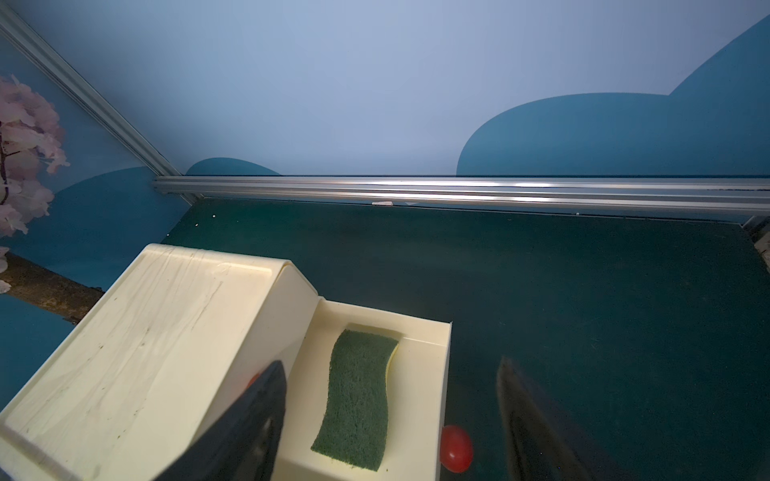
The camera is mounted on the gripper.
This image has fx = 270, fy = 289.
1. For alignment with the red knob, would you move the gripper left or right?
Right!
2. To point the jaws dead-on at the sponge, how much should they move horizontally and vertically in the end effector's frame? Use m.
Adjust 0.029 m left and 0.184 m down.
